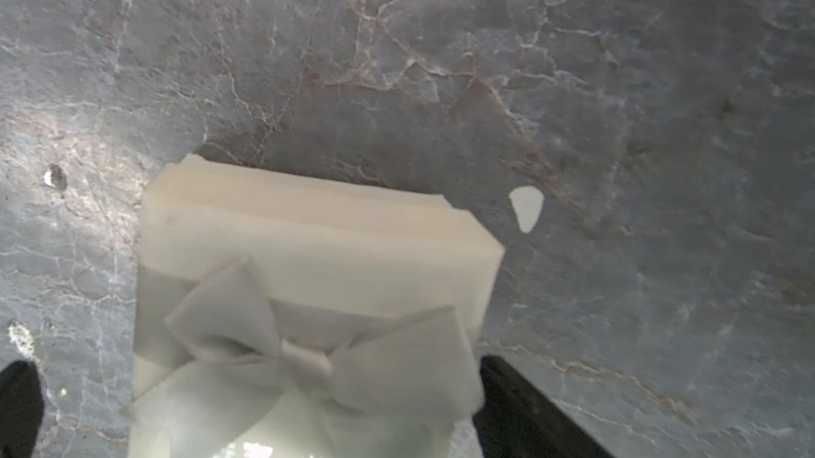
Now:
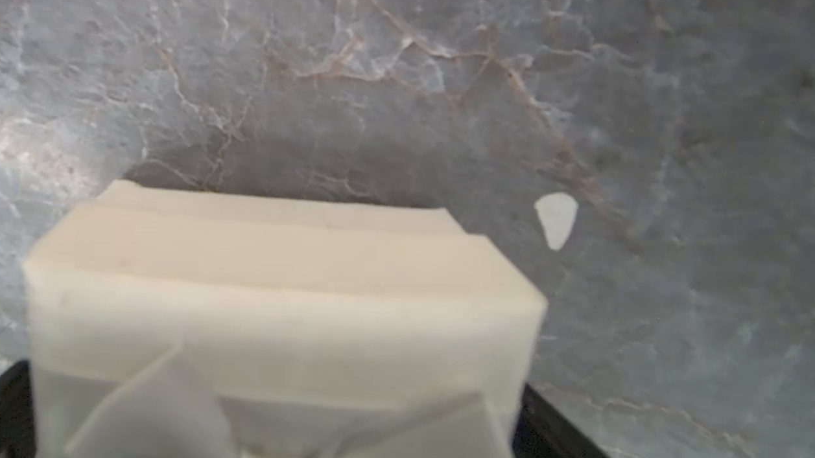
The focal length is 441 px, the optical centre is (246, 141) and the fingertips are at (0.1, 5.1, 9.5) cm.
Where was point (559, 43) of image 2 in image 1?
[529, 68]
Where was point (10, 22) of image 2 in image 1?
[113, 34]
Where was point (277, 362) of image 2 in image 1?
[311, 277]
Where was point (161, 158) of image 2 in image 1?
[218, 142]
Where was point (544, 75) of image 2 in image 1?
[517, 92]
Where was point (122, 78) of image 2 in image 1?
[192, 79]
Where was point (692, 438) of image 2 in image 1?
[641, 402]
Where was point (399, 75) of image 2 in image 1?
[403, 87]
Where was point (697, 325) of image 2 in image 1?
[644, 303]
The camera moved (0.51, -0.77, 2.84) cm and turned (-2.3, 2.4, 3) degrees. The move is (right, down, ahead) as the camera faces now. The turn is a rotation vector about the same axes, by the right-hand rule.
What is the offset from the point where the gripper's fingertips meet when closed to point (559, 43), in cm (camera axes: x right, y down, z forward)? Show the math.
Same point in image 1: (529, 68)
Lens distortion: small
With the camera's turn undone = (529, 68) rotated by (2.3, -2.4, -3) degrees = (501, 38)
Parallax in x = 501 - 559 = -58 px
Pixels from centre = 501 - 246 = 255 px
Depth = (focal length · move right - pixels from centre · move ahead) / parallax = (441 · 0.51 - 255 · 2.84) / (-58) = (224.91 - 724.2) / (-58) = -499.29 / (-58) = 8.6 cm
Right of the camera = (x - centre x) · depth / focal length = (559 - 246) · 8.6 / 441 = 6.1 cm
Down from the camera = (y - centre y) · depth / focal length = (43 - 141) · 8.6 / 441 = -1.9 cm
Offset = (right, down, depth) - fingertips = (6.1, -1.9, 8.6) - (0.1, 5.1, 9.5) = (6.0, -7.0, -0.9) cm
Between the fingers? no
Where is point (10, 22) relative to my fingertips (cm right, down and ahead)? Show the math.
Same point in image 1: (113, 34)
Lens distortion: small
With the camera's turn undone = (113, 34) rotated by (2.3, -2.4, -3) degrees = (85, 21)
Parallax in x = 85 - 10 = 75 px
Pixels from centre = 85 - 246 = -161 px
Depth = (focal length · move right - pixels from centre · move ahead) / parallax = (441 · 0.51 - (-161) · 2.84) / 75 = (224.91 - (-457.24)) / 75 = 682.15 / 75 = 9.1 cm
Right of the camera ≈ -4.9 cm
Down from the camera ≈ -2.3 cm
Offset = (right, down, depth) - fingertips = (-4.9, -2.3, 9.1) - (0.1, 5.1, 9.5) = (-5.0, -7.4, -0.4) cm
Between the fingers? no
